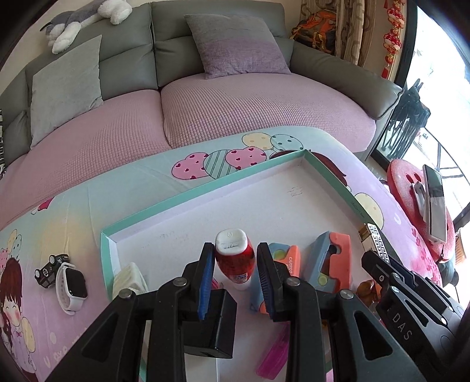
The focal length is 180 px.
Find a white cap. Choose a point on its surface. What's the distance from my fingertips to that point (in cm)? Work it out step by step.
Where the fingertips would meet: at (233, 249), depth ≈ 13.1 cm
White cap: at (232, 240), depth ≈ 11.2 cm
Forward = object depth - fingertip depth = 11.2 - 13.1 = -1.9 cm
Right of the fingertips ≈ -0.1 cm
Down from the fingertips ≈ -1.0 cm
Straight-line distance = √(forward² + right² + down²) = √((-1.9)² + (-0.1)² + (-1.0)²) = 2.1 cm
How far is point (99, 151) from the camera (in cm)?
31.0
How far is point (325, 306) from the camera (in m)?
0.07
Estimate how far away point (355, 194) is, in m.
0.23
